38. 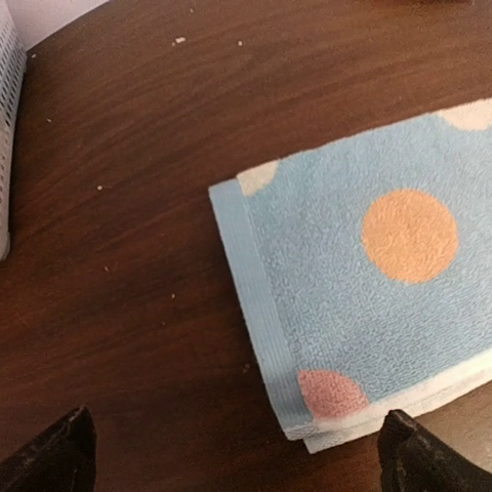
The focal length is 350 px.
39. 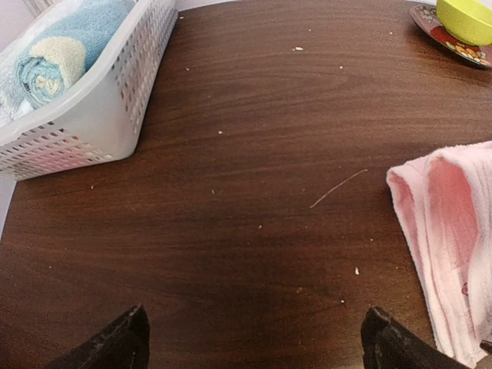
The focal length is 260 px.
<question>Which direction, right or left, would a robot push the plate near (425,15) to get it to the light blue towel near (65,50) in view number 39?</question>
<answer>left</answer>
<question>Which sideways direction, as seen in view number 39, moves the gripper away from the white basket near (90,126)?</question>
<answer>right</answer>
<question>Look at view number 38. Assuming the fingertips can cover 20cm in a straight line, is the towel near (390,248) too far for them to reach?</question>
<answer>No</answer>
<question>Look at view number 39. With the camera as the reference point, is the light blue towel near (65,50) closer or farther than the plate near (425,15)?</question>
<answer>closer</answer>
